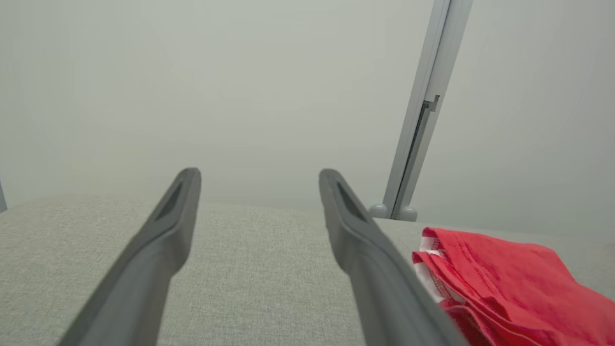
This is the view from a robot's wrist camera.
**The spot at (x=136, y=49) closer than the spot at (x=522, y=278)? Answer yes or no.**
no

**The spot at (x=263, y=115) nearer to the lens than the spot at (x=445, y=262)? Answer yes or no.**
no

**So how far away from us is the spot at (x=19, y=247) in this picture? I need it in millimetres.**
approx. 302 mm

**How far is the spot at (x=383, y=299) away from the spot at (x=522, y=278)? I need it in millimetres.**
approx. 253 mm

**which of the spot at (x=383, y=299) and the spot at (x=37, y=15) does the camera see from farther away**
the spot at (x=37, y=15)

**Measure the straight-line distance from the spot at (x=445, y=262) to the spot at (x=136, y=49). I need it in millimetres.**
approx. 662 mm

